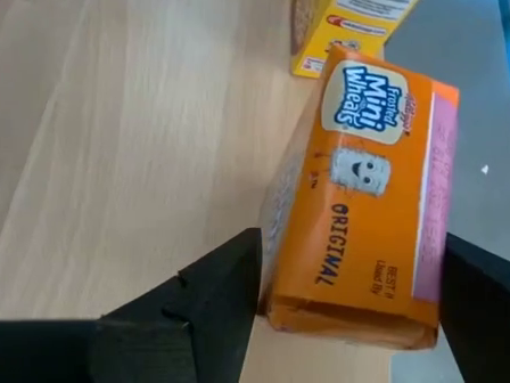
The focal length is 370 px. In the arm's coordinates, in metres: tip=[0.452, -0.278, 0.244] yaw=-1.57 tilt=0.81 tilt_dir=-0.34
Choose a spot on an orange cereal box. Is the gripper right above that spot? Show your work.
Orange cereal box: at (367, 201)
Spot straight below the gripper: (346, 240)
Offset right in the image ≈ -0.007 m (measured in the arm's xy plane; from this camera angle, the point appears right of the landing spot)
Offset up in the image ≈ 0.003 m
Image right, in the arm's axes = (cos(yaw), sin(yaw)) = (cos(-1.57), sin(-1.57)) = (0.001, -1.000)
Image up, in the arm's axes = (-sin(yaw), cos(yaw)) = (1.000, 0.001)
Move = offset right · image right + offset up · image up = -0.007 · (0.001, -1.000) + 0.003 · (1.000, 0.001) = (0.003, 0.007) m
Target = tip + move = (0.452, -0.278) + (0.003, 0.007) = (0.455, -0.271) m
Distance to move = √(0.003² + 0.007²) = 0.008 m
Lined up (within 0.02 m)? 0.008 < 0.02, so yes
